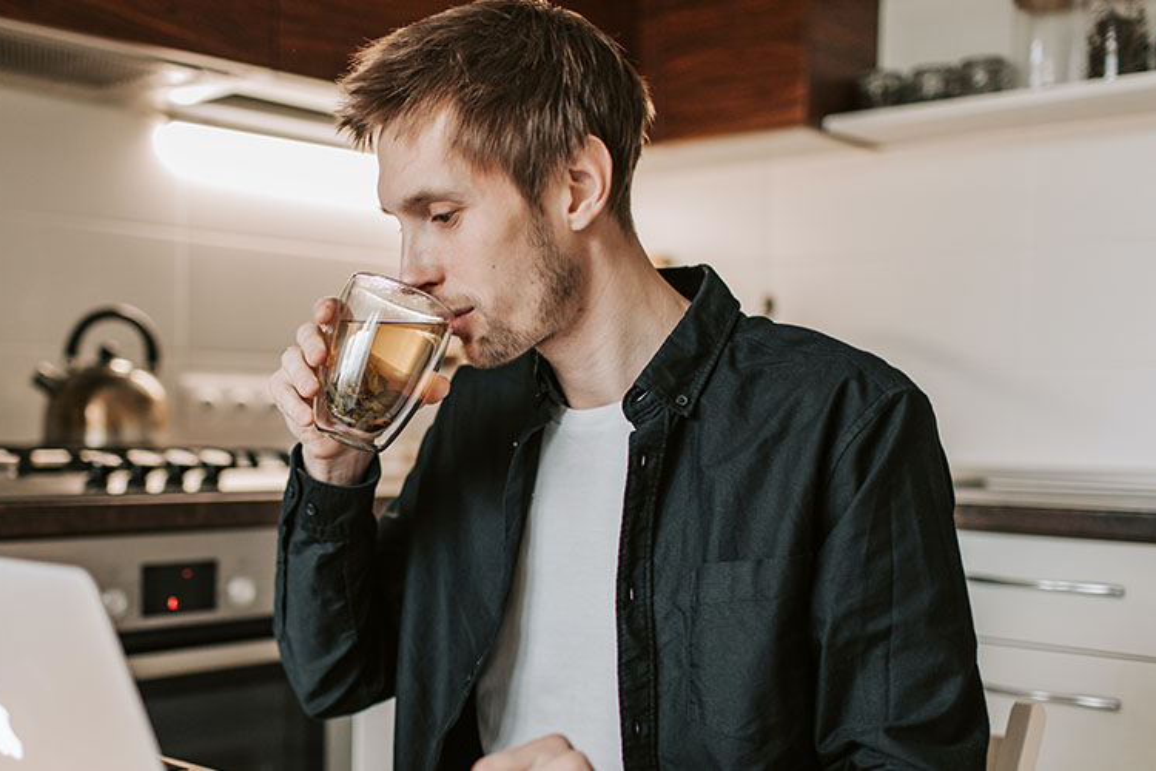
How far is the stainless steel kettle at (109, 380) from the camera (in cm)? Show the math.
Opposite edges: (99, 306), (99, 447)
True span ≈ 21.7 cm
Span in the image = 447 - 306 = 141 px
Focal length ≈ 1400 px
Distance = focal length * true span / span in the image = 1400 * 21.7 / 141 = 215.5 cm
